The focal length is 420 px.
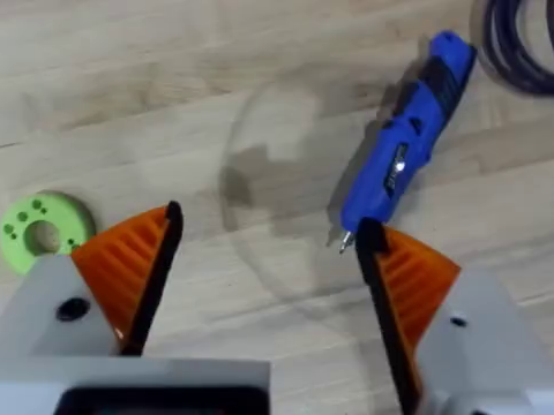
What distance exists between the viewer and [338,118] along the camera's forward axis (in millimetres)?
419

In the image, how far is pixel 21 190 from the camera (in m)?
0.420

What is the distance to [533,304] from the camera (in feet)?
1.469

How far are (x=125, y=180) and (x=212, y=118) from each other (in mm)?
109

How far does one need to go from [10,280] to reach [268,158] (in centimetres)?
29.7

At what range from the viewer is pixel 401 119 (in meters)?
0.385

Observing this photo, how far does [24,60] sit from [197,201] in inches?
8.61

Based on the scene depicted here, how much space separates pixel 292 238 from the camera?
1.421 feet

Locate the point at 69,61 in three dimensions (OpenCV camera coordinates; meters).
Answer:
(-0.204, -0.144, 0.405)

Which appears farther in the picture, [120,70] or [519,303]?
[519,303]

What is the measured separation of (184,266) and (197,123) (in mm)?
147

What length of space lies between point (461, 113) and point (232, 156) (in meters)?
0.229

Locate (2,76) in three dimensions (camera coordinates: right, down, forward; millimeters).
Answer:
(-271, -130, 405)

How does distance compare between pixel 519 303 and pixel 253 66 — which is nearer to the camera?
pixel 253 66

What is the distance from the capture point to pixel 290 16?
0.406m

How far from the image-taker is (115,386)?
0.111 metres

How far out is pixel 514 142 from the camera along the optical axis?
426 millimetres

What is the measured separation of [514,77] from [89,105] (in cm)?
41.0

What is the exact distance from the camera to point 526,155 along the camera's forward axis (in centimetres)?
42.8

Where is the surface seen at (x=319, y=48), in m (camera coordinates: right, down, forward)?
(0.041, -0.155, 0.410)
